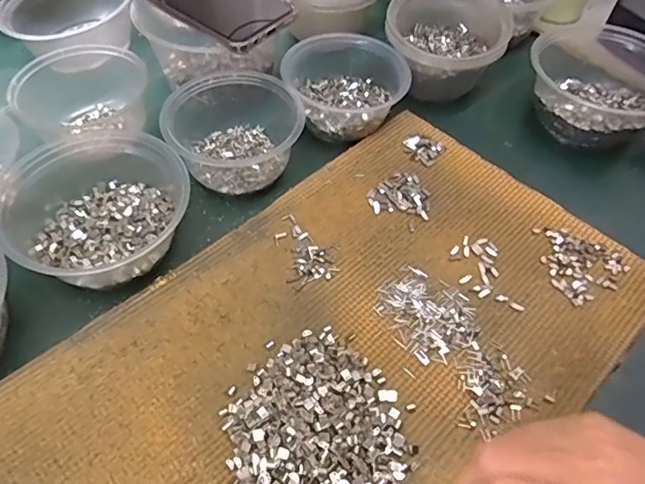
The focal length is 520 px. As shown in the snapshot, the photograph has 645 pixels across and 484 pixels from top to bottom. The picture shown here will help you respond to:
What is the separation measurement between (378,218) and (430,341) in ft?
0.374

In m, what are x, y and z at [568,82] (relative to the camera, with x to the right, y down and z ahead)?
(0.250, -0.163, 0.533)

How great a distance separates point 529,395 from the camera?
1.113ft

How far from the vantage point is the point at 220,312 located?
1.225 ft

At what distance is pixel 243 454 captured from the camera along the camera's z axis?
0.303 metres

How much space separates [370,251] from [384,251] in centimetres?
1.1

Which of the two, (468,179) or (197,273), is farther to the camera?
(468,179)

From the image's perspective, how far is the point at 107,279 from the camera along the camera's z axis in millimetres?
368

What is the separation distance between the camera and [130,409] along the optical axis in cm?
32.5

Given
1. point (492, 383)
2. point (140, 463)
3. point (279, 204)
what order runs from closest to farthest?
point (140, 463), point (492, 383), point (279, 204)

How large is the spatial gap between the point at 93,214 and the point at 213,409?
7.29 inches

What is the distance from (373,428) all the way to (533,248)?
0.644ft

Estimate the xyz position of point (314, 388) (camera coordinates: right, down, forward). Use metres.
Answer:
(-0.005, 0.091, 0.322)

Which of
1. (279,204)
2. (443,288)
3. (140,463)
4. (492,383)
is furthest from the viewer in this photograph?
(279,204)

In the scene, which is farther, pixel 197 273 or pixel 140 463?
pixel 197 273

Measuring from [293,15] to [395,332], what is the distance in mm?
284

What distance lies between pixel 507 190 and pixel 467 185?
3.4 centimetres

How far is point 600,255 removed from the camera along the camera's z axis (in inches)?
16.07

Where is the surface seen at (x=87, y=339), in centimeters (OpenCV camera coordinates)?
(-16.2, 6.7, 35.2)

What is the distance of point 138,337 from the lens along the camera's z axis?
355mm

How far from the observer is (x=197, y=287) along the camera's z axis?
38.2cm

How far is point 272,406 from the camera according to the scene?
318 millimetres

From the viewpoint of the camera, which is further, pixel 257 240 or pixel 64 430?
pixel 257 240
